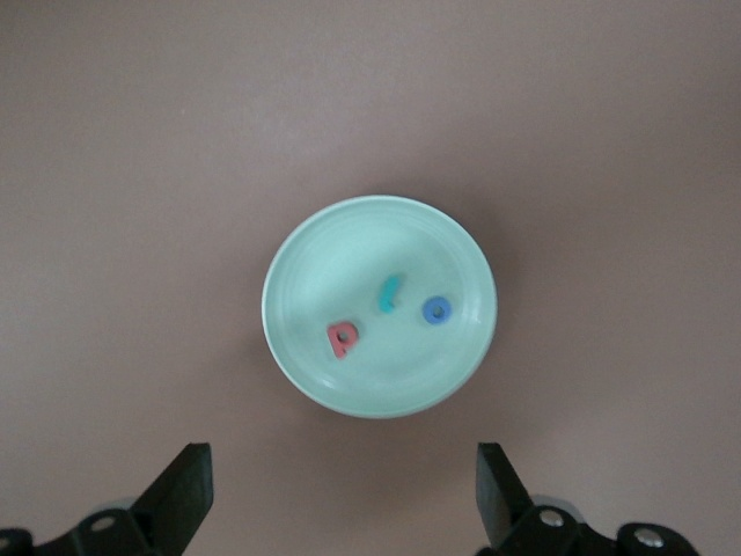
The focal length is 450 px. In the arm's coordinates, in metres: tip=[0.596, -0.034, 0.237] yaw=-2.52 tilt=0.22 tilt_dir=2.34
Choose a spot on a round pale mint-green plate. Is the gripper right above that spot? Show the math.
Round pale mint-green plate: at (330, 271)
Where the gripper would land: (352, 273)
Error right in the picture ≈ -0.018 m
Error up in the picture ≈ 0.002 m
Picture right, in the arm's axes = (cos(yaw), sin(yaw)) = (cos(-2.52), sin(-2.52)) = (-0.813, -0.582)
Picture up, in the arm's axes = (-sin(yaw), cos(yaw)) = (0.582, -0.813)
Move = error right * picture right + error up * picture up = -0.018 * (-0.813, -0.582) + 0.002 * (0.582, -0.813) = (0.016, 0.009) m
Goal = tip + move = (0.596, -0.034) + (0.016, 0.009) = (0.612, -0.025) m
Distance to move = sqrt(0.016^2 + 0.009^2) = 0.018 m
Lined up (within 0.02 m)? 0.018 < 0.02, so yes
